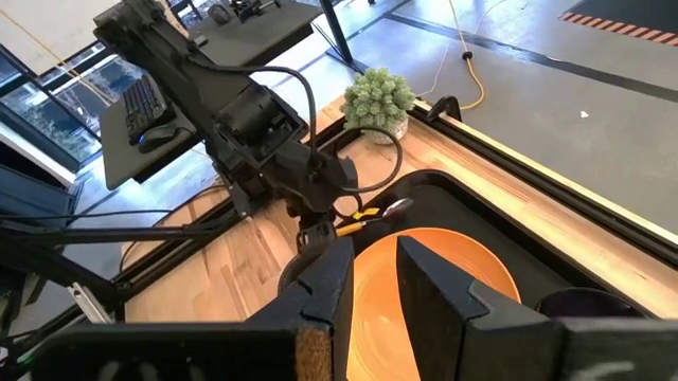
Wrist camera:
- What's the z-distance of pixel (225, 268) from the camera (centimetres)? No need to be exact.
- About 67 centimetres.
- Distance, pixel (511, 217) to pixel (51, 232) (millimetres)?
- About 734 millimetres.
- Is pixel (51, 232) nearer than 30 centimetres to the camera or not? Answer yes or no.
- No.
